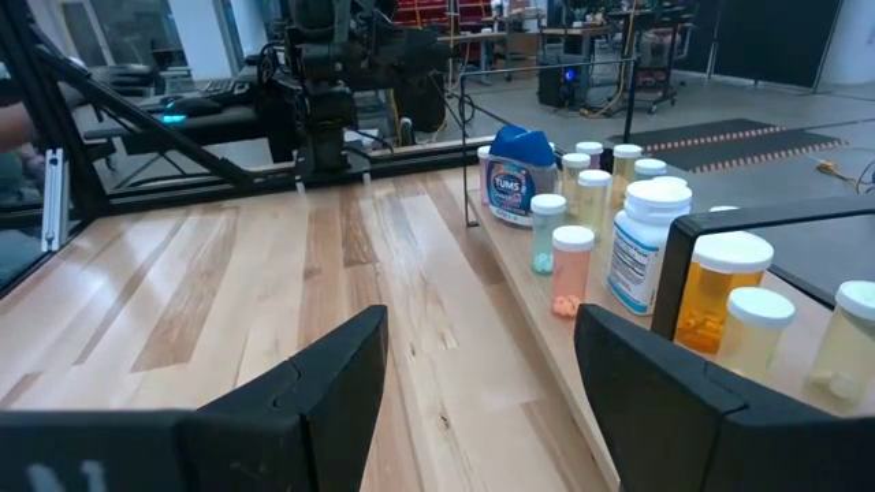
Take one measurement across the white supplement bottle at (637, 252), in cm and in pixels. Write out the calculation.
Physical size ≈ 8.6 cm
Edge pixels: (620, 299), (663, 184)
Apparent size = √((663 - 620)² + (299 - 184)²) = 123 px
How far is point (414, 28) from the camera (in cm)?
53.0
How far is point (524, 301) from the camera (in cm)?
33.5
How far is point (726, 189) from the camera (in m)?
2.68
